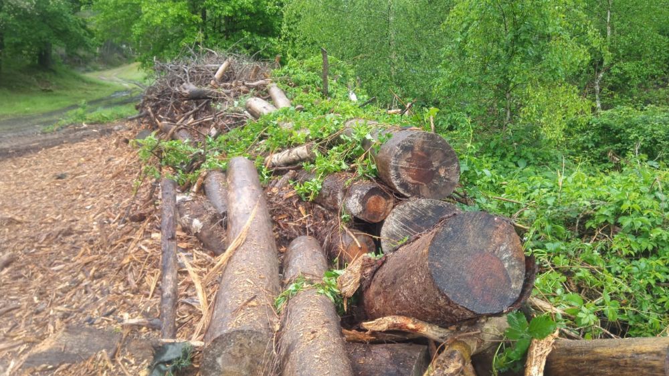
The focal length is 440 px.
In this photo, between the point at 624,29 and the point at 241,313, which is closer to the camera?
the point at 241,313

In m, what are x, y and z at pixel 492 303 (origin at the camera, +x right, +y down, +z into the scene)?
(0.80, 0.58, 2.23)

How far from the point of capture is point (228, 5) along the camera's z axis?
1680 centimetres

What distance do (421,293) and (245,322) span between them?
1.28m

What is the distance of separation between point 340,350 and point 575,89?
663 cm

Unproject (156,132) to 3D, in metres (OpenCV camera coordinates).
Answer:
(-3.78, -1.18, 9.39)

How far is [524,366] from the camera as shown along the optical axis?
2508 mm

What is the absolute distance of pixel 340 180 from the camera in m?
4.57

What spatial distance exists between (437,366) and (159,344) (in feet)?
6.92

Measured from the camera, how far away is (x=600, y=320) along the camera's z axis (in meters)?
3.17

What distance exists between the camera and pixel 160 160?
276 inches

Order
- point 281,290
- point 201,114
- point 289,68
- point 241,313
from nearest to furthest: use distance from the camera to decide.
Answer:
point 241,313, point 281,290, point 201,114, point 289,68

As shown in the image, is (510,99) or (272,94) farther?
(272,94)

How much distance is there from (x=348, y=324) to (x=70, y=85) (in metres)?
27.2

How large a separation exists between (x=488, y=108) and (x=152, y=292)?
20.0 feet

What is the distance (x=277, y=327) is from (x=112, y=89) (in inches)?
1094

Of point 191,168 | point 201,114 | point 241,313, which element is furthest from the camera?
point 201,114

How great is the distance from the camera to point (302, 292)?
10.6 feet

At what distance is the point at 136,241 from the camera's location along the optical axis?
514 cm

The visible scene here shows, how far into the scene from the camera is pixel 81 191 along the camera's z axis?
6914 mm

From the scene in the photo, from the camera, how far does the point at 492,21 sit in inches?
273

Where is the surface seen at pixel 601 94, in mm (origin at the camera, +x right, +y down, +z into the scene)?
(9752, -3438, 16219)

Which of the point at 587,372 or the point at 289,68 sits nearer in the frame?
the point at 587,372
